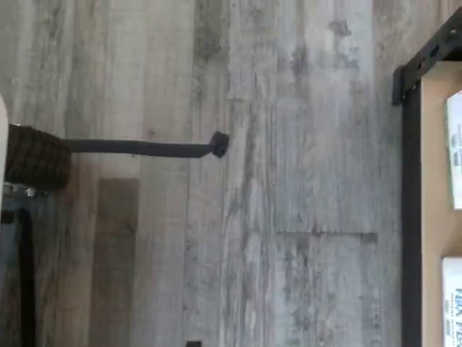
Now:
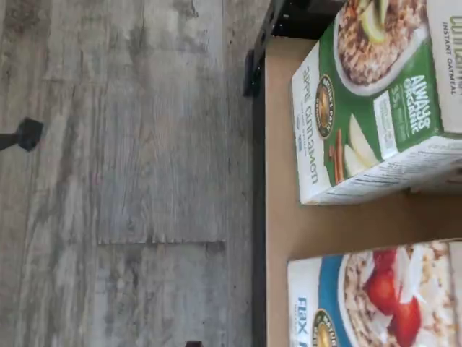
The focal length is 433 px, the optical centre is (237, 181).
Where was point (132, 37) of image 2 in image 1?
[295, 58]
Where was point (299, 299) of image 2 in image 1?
[457, 290]
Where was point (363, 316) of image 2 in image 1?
out of view
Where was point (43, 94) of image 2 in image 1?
[228, 111]
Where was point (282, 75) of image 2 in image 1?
[437, 96]
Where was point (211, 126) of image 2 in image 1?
[363, 134]
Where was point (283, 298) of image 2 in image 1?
[437, 286]
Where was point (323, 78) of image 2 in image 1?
out of view
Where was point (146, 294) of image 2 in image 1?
[314, 273]
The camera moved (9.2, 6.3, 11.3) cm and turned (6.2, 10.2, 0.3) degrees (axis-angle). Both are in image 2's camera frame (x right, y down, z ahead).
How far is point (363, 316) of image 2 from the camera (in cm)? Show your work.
Same point in image 1: out of view, so can't triangulate
Depth by eye ≈ 25.3 cm
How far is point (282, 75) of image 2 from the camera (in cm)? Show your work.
Same point in image 1: (437, 96)
Lens distortion: small
With the camera's turn undone = (437, 96) rotated by (-6.2, -10.2, -0.3) degrees = (347, 147)
Parallax in y = 147 - 75 = 72 px
Pixels from centre = 147 - 181 = -34 px
Depth = (focal length * move down - pixels from centre * move ahead) / parallax = (433 * 6.3 - (-34) * 11.3) / 72 = (2727.9 - (-384.2)) / 72 = 3112.1 / 72 = 43.2 cm
